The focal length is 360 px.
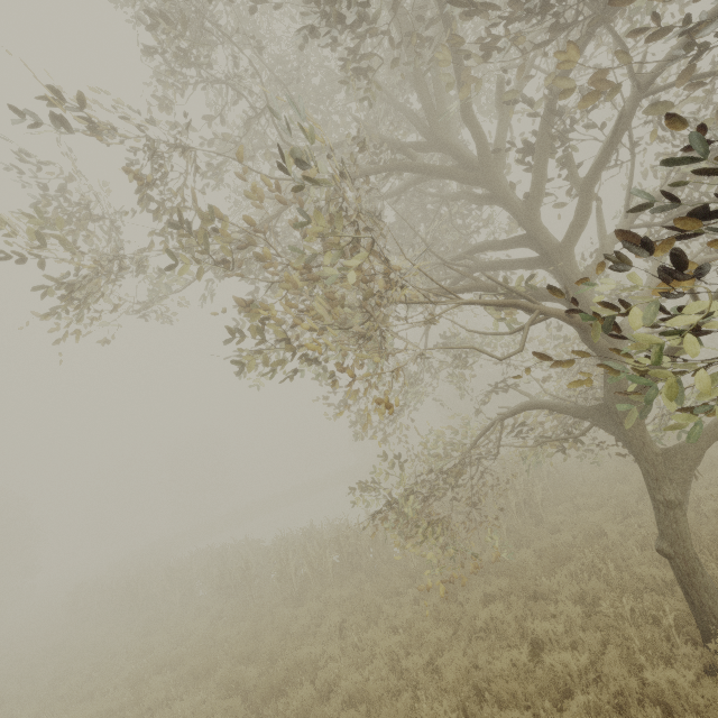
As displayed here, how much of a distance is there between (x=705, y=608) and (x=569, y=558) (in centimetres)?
400

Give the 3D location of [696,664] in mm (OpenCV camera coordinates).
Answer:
(4706, 4268, 5012)

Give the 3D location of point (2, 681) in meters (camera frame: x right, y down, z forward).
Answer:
(-14.38, 13.02, 14.49)

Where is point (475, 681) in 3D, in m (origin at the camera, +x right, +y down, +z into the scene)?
(1.98, 5.49, 6.11)

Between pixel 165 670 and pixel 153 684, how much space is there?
1218 millimetres

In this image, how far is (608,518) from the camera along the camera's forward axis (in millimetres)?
9516

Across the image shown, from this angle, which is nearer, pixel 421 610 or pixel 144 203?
pixel 144 203

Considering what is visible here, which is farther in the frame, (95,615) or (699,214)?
(95,615)

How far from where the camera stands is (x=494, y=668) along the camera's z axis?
19.1 feet

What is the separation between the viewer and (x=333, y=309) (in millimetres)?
4234

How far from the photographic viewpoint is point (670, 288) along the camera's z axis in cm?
238

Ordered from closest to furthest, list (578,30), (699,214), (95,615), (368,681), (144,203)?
(699,214) < (144,203) < (368,681) < (578,30) < (95,615)

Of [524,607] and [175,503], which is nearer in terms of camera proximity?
[524,607]

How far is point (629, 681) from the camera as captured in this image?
4.71m

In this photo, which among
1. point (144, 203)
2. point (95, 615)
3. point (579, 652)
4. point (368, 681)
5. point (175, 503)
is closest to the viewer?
point (144, 203)

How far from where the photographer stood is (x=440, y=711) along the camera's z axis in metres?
5.34

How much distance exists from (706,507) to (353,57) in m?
11.8

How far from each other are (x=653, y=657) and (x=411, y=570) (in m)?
6.39

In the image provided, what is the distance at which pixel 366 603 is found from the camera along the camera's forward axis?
9.67 m

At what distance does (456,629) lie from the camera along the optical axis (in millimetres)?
7629

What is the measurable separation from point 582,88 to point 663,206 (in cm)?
420
